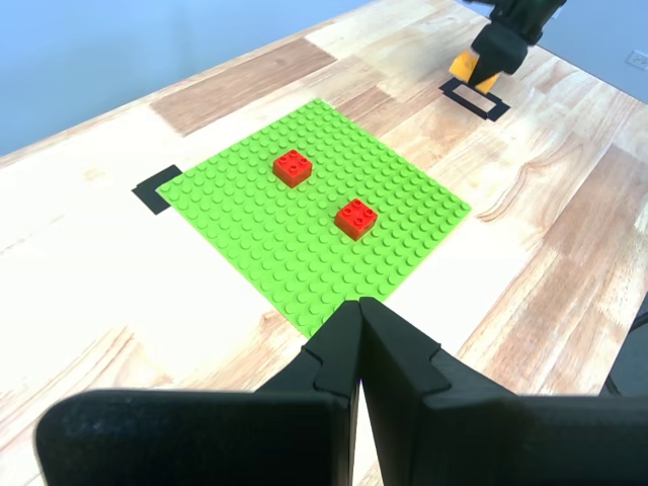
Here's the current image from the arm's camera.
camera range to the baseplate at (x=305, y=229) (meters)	0.417
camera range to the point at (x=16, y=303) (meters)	0.337
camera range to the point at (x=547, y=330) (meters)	0.386
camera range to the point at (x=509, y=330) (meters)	0.381
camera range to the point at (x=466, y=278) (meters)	0.409
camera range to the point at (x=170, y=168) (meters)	0.442
